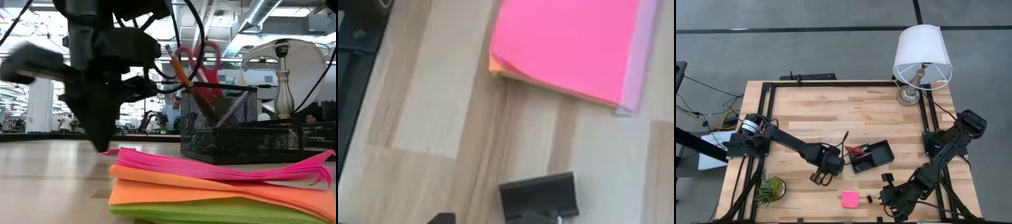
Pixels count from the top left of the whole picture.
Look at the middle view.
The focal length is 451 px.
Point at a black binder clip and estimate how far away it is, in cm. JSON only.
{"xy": [537, 196], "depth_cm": 19.9}
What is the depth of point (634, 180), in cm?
20.5
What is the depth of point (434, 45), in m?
0.240
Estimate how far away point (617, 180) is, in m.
0.206
